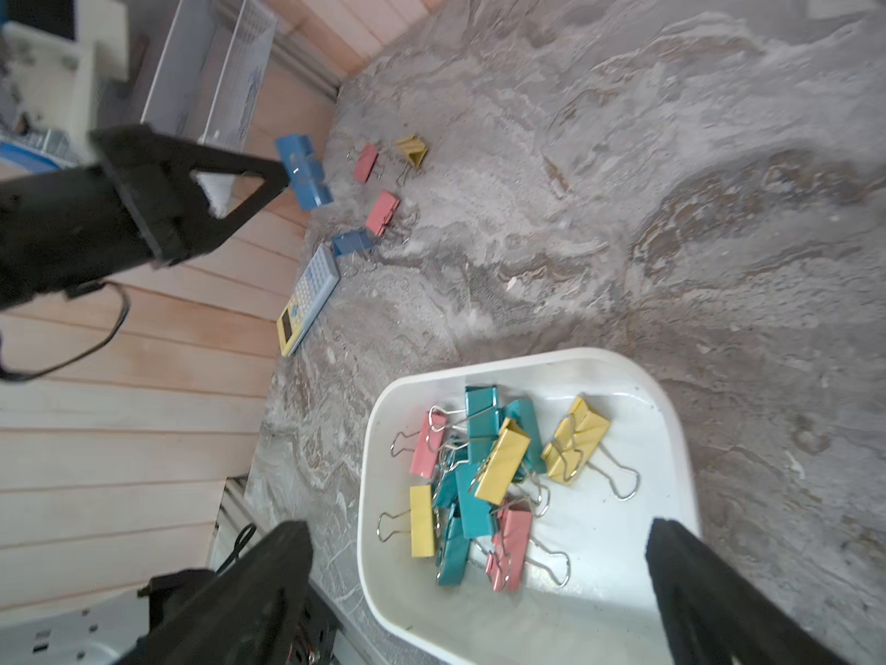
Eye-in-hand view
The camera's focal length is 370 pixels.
For the fingers to line up with the white storage box at pixel (604, 588), the hand should shift 7.6 cm to the right.
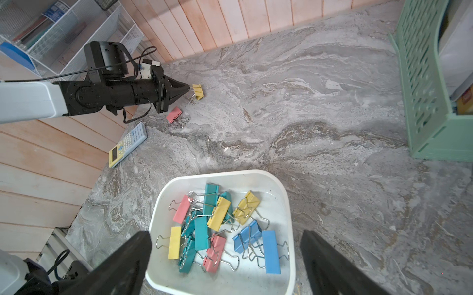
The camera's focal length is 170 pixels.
For the fingers to line up with the box at pixel (284, 197), the hand should shift 7.8 cm to the right.
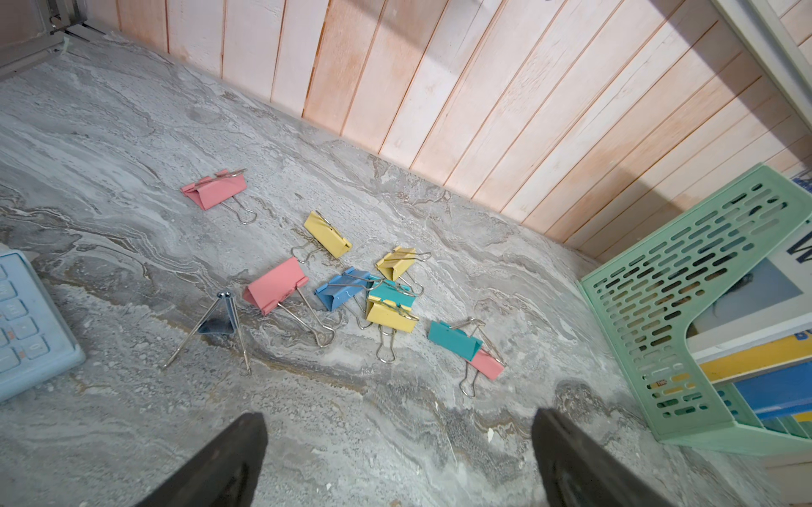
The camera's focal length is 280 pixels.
For the fingers to line up with the loose binder clips at pixel (347, 292), the hand should shift 4.9 cm to the left.
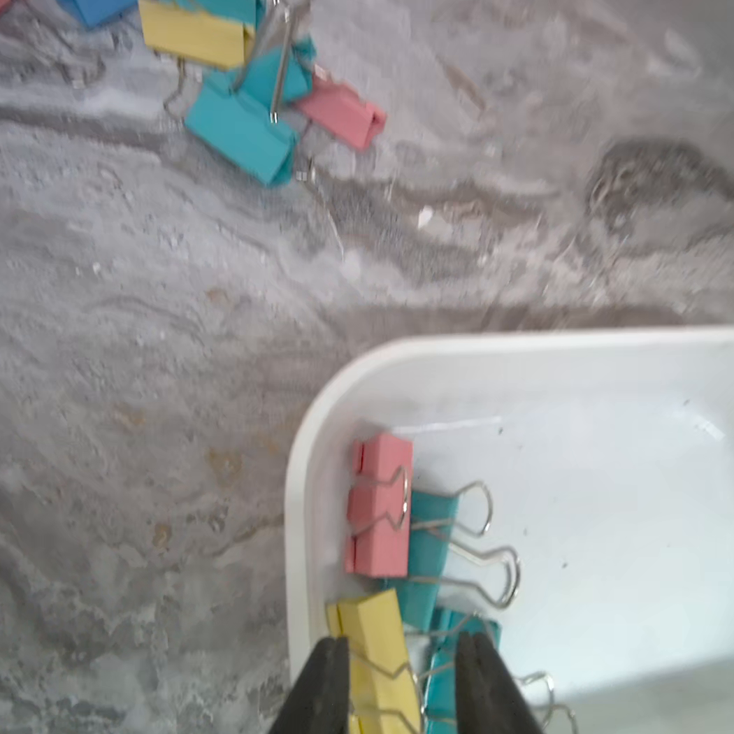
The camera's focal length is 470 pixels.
For the fingers to line up with the yellow clip at pixel (377, 680), the hand should shift 0.8 cm to the left.
